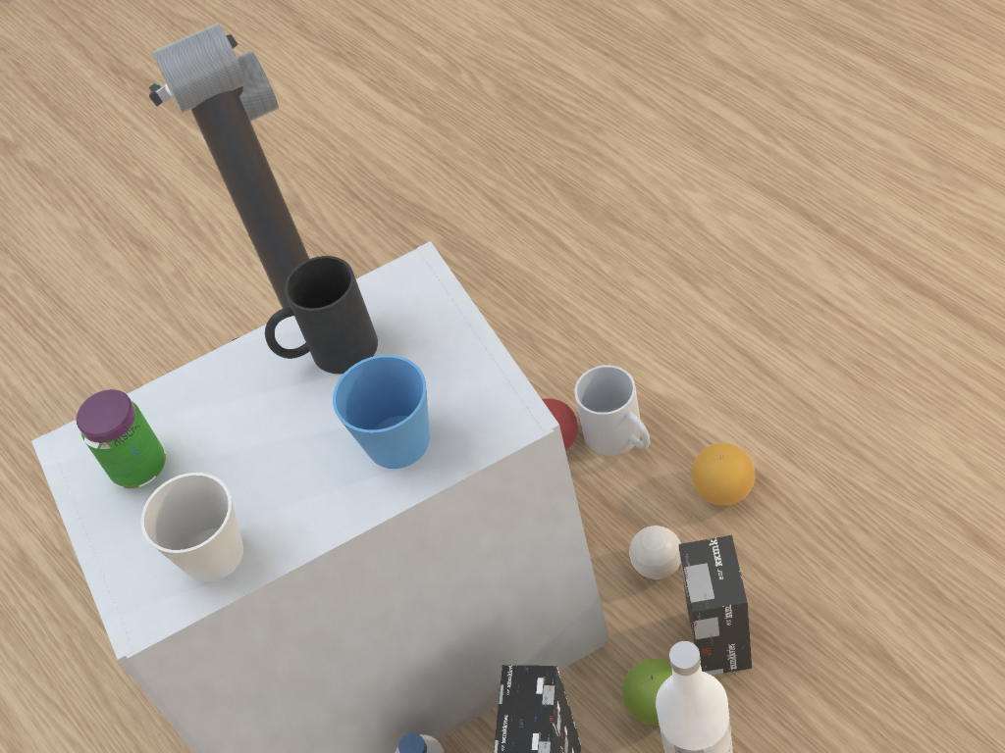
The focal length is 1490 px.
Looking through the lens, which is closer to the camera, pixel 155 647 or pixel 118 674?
pixel 155 647

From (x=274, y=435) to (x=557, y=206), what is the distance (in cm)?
89.3

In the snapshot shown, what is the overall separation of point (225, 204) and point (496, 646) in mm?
1017

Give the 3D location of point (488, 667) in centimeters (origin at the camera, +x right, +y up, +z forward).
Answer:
(-1.7, -33.9, 173.7)

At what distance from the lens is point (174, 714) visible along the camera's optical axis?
149.6cm

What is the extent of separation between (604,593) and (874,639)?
33.4 cm

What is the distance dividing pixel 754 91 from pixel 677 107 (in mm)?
123

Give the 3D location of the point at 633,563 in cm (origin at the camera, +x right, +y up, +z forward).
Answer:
(16.3, -23.3, 185.7)

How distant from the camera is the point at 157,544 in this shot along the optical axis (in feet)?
4.549

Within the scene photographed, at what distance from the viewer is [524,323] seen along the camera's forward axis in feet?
7.104

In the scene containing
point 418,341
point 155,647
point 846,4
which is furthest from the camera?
point 846,4

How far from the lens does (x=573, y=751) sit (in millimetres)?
1704

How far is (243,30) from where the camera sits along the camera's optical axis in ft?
8.767

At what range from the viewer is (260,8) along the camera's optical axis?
106.42 inches

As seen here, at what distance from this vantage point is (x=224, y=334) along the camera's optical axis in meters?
2.247

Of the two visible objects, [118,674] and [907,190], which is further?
[907,190]

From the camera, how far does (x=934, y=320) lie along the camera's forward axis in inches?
80.72
